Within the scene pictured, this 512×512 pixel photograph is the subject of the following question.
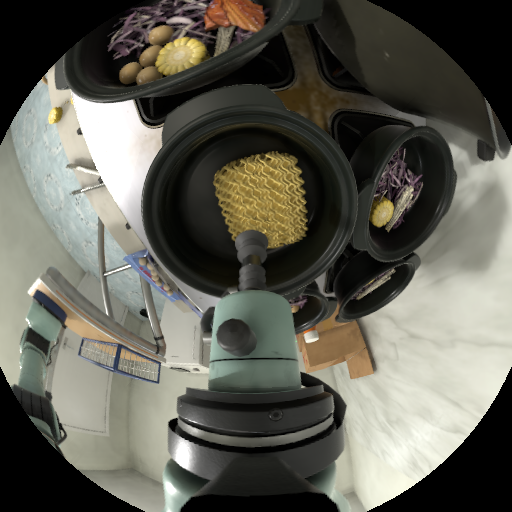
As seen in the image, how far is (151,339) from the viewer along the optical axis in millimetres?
2048

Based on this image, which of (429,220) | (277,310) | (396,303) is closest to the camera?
(277,310)

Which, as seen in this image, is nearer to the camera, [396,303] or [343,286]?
[343,286]

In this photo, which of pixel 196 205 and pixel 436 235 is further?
pixel 436 235

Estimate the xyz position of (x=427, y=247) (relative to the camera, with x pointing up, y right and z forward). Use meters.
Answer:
(0.021, 0.426, 0.260)

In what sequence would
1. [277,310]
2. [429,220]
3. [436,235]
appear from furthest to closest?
1. [436,235]
2. [429,220]
3. [277,310]

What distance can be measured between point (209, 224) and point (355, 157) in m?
0.188

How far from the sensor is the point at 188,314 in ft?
5.122

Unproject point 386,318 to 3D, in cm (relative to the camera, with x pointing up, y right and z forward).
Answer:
(-24.3, 50.8, 48.3)

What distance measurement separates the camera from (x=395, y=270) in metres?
0.282

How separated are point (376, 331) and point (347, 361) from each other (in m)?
0.509

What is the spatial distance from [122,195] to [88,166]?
0.718 ft

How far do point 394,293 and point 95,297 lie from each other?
2.733 m

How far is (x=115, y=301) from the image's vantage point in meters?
1.786

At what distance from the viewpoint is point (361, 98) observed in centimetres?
11.6

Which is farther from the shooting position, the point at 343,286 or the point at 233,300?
the point at 343,286

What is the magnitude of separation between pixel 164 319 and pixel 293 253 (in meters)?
1.855

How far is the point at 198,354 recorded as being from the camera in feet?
4.050

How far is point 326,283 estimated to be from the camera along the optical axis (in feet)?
1.253

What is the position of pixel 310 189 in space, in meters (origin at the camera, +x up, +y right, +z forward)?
(0.076, 0.062, 0.174)

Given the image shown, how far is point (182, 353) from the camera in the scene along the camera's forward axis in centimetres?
125.8

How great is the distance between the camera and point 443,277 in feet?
0.693

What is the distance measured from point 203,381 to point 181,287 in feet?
6.282
